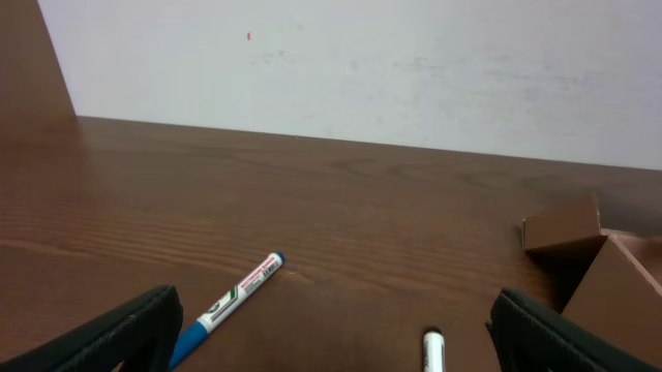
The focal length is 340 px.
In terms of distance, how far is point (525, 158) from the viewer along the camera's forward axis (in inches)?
23.72

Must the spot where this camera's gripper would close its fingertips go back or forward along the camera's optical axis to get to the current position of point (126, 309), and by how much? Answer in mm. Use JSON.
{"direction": "back", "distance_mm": 19}

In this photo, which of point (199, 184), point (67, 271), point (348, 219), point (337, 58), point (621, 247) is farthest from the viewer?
point (337, 58)

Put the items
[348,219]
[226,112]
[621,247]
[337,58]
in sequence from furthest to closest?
[226,112] → [337,58] → [348,219] → [621,247]

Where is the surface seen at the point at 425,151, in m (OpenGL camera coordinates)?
(0.164, 0.063, -0.605)

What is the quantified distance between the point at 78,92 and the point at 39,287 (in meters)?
0.49

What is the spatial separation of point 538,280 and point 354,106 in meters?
0.38

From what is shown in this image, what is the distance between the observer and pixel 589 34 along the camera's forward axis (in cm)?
49.3

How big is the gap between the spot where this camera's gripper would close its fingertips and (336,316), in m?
0.21

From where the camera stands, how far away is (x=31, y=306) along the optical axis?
0.925 feet

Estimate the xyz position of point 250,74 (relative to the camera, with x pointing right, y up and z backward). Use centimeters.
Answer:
(-14.5, 19.4, -58.2)

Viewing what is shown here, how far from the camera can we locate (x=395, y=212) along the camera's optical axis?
43.5 cm

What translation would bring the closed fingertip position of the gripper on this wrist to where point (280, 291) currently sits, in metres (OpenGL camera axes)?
(-0.049, -0.065, -0.218)

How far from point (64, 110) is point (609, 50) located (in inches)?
37.09

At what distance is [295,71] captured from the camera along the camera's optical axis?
22.49 inches

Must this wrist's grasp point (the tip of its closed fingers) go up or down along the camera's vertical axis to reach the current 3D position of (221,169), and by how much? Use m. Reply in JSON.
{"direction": "up", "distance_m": 0.059}

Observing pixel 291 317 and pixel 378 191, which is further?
pixel 378 191

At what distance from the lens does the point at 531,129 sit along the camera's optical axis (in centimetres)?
57.6

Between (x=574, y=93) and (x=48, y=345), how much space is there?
26.53 inches

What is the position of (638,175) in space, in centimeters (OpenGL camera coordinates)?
(52.3, 2.0, -57.1)

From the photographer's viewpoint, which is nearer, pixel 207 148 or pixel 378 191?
pixel 378 191

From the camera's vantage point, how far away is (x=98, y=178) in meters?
0.47

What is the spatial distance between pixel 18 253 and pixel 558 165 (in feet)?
2.49

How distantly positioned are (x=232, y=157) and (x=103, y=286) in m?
0.28

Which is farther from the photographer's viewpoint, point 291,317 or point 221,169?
point 221,169

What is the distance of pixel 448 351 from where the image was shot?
0.886ft

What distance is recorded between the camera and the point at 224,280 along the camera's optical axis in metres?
0.32
